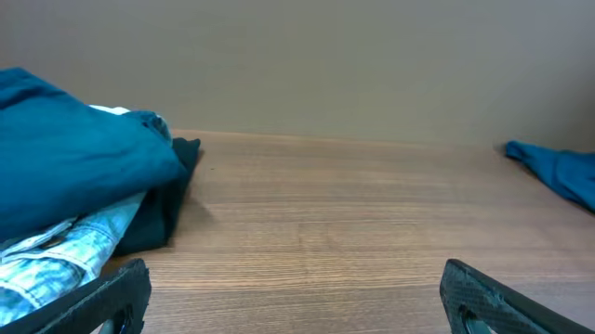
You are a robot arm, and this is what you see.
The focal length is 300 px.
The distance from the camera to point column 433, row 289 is 32.3 cm.
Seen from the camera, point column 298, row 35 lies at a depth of 53.2 cm.
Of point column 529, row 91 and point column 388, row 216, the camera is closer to point column 388, row 216.
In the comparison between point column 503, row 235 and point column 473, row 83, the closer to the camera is point column 503, row 235.
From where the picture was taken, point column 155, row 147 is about 32.1 cm away.
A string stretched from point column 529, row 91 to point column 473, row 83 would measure 14.1 cm.
